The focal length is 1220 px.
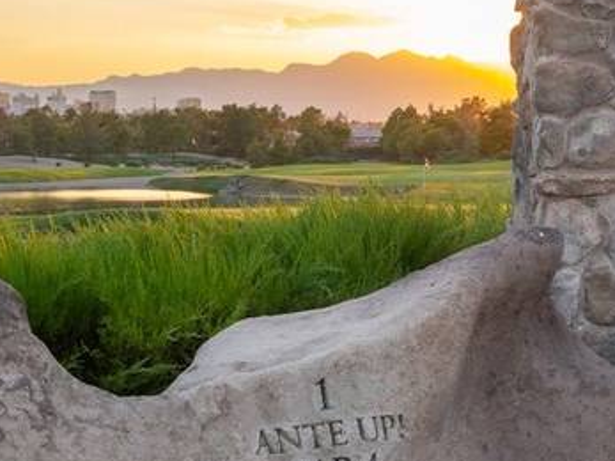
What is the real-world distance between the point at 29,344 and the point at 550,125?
10.3 feet

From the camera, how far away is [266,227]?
769cm

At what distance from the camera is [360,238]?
23.9 feet

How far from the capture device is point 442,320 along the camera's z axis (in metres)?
4.66

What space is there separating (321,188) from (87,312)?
368 cm

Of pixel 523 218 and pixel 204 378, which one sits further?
pixel 523 218

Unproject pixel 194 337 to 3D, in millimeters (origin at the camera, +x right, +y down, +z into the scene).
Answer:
(-554, 536, 6301)

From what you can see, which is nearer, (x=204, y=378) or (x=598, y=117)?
(x=204, y=378)

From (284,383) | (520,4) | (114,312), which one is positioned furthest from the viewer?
(520,4)

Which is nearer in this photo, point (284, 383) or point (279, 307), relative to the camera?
point (284, 383)

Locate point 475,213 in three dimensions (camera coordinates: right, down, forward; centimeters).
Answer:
(116, -12, 835)

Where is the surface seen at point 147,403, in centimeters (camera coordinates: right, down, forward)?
(-57, 63, 463)

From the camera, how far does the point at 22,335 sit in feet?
15.6

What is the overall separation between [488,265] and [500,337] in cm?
35

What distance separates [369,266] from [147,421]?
273 centimetres

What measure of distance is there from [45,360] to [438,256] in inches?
132

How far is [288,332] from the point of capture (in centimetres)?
526

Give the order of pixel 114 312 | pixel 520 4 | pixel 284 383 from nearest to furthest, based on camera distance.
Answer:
pixel 284 383, pixel 114 312, pixel 520 4

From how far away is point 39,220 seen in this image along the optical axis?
28.6 feet

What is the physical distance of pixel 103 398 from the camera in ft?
15.3

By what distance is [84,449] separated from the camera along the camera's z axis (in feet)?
14.8

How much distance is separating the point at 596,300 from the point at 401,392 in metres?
2.46

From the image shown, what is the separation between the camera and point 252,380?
4.59m
